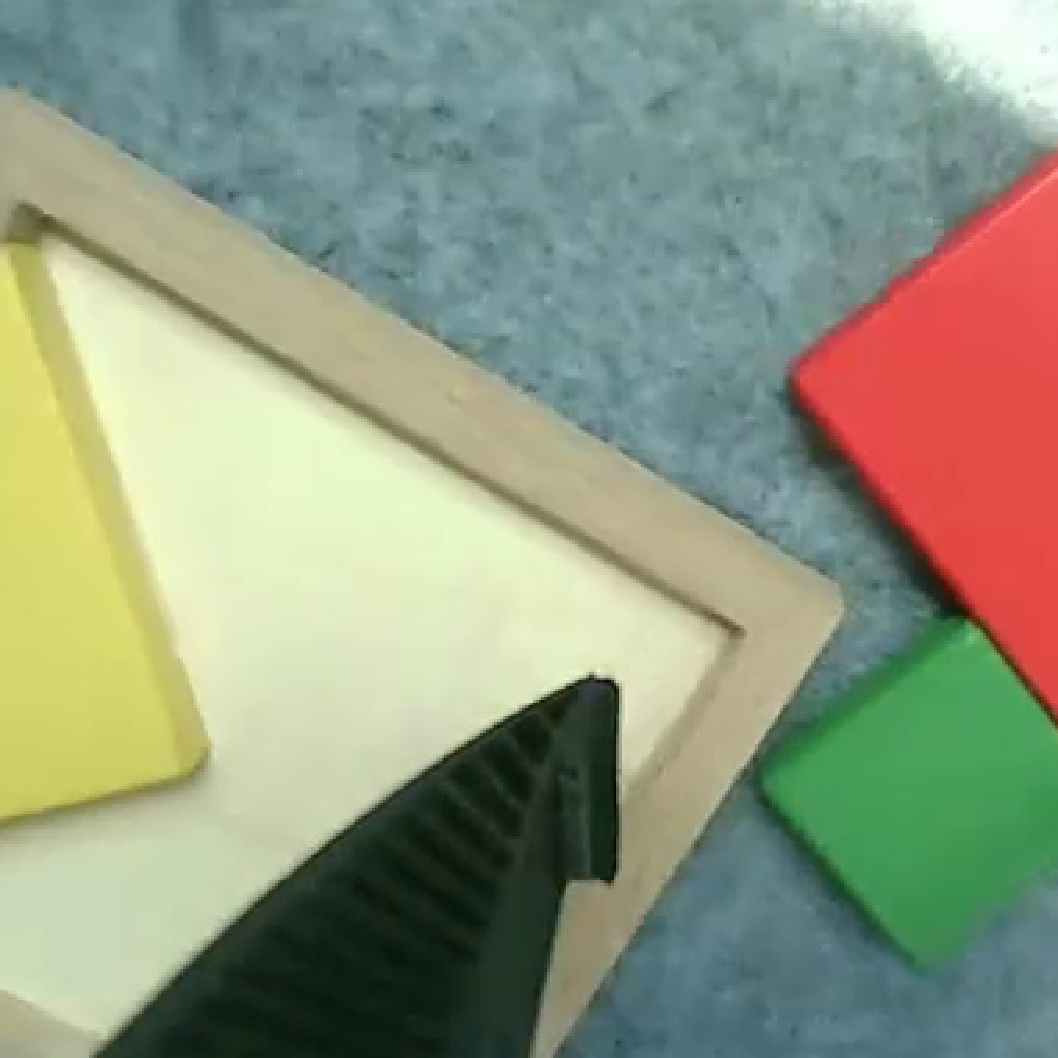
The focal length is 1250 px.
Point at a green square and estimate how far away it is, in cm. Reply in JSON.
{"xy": [939, 790], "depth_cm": 16.5}
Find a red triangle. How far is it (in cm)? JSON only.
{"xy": [1039, 367], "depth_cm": 15.4}
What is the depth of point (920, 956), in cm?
17.0
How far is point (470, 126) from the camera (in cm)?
15.7
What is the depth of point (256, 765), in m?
0.171
